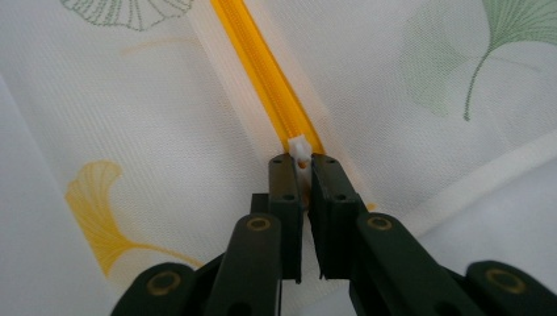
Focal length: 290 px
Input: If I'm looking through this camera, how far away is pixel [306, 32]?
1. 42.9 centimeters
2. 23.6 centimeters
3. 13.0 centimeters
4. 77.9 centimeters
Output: 3
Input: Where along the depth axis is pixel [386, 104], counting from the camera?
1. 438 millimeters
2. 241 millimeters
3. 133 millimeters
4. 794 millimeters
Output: 3
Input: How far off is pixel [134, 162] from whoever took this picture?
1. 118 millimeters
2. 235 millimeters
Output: 1
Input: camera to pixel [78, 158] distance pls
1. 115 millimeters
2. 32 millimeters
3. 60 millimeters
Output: 1
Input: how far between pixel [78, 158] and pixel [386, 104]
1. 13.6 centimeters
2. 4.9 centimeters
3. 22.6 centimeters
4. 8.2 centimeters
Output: 1
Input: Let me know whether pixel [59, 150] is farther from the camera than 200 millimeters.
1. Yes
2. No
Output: 2
